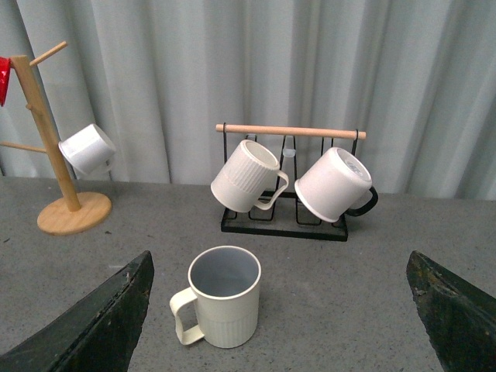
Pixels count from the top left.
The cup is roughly 3.6 in across.
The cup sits 12.6 in from the camera.
